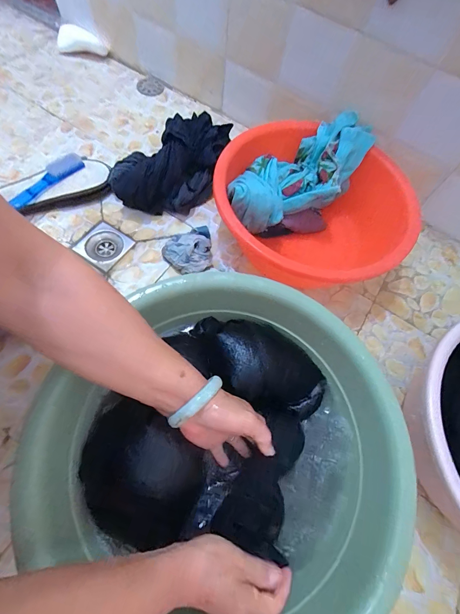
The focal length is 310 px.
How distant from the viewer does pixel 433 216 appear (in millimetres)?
750

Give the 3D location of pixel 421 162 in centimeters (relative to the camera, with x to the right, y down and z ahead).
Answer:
(42.5, -32.1, 67.7)

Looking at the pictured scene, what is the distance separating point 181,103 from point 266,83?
25.5cm

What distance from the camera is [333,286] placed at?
0.654m

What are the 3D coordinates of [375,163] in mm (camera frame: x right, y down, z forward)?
(316, -312, 663)

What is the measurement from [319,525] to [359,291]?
1.442ft

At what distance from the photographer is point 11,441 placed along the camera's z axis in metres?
0.479

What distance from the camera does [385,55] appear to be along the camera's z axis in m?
0.631

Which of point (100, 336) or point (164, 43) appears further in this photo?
point (164, 43)

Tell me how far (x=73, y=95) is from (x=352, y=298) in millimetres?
842

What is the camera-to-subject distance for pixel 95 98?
772 millimetres

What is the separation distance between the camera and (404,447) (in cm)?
37.3

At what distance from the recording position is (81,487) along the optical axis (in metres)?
0.388

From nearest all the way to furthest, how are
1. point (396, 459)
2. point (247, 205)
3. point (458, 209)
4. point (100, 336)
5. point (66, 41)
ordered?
point (100, 336) < point (396, 459) < point (247, 205) < point (458, 209) < point (66, 41)

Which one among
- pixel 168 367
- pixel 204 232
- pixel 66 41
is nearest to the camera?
pixel 168 367

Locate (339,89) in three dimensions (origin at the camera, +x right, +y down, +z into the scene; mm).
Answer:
(285, -562, 791)

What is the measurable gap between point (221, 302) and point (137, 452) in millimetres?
241

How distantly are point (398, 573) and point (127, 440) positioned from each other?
348 mm

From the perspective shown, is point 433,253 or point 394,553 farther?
point 433,253

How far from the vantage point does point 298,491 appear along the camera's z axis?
41.8cm

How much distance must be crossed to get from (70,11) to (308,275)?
2.918 feet

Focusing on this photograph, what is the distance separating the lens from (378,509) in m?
0.365

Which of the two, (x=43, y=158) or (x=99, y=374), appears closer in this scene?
(x=99, y=374)
